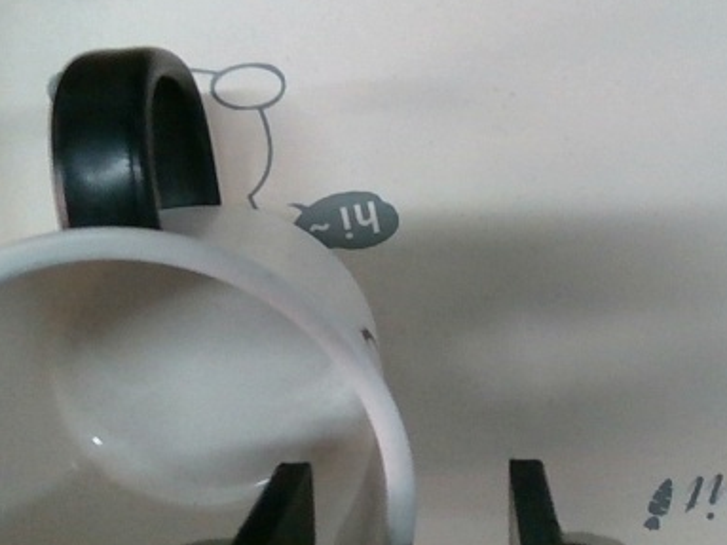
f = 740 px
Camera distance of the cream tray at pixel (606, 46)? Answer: About 196 millimetres
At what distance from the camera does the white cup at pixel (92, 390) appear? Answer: About 208 millimetres
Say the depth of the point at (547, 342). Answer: About 212 millimetres
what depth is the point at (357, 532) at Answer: About 162 millimetres
